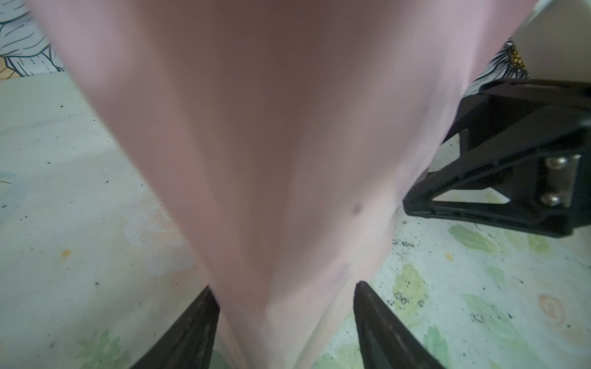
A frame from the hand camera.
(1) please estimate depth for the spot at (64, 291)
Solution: about 14.9 cm
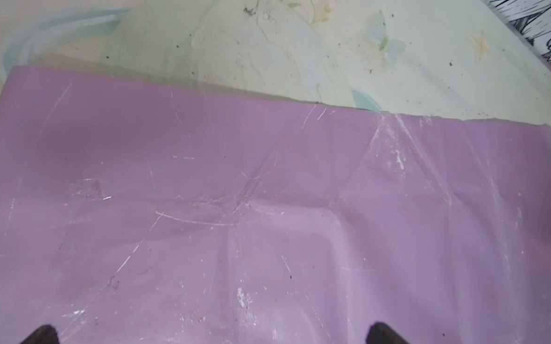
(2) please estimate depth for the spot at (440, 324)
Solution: about 29.2 cm
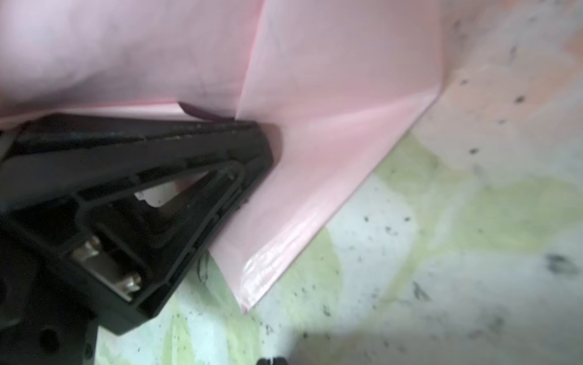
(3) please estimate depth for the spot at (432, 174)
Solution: about 8.2 cm
